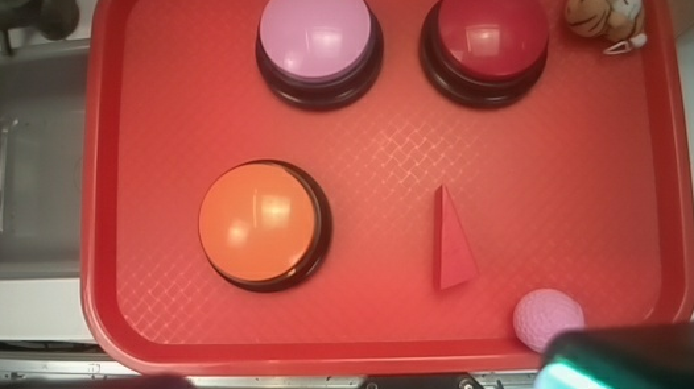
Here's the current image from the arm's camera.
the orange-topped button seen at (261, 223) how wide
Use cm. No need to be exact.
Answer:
8 cm
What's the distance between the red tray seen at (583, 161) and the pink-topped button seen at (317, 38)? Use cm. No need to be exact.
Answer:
20 cm
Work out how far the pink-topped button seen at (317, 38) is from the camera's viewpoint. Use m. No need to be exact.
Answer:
0.27 m
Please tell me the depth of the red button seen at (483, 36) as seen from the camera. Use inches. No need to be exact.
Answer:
11 in
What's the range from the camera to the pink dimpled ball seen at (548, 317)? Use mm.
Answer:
271 mm
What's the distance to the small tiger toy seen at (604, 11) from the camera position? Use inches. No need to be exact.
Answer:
11 in
